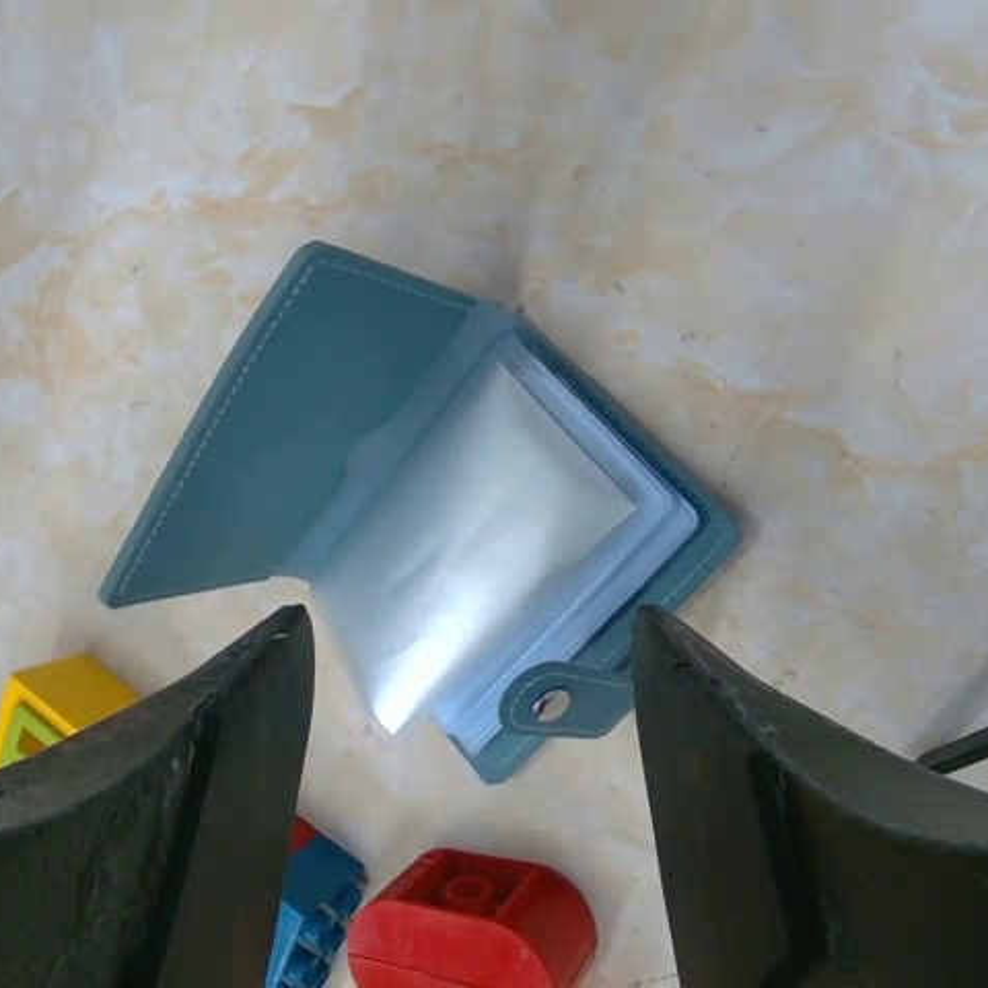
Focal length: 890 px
finger-to-teal-blue card holder at x=447, y=472 gap: 3.8 inches
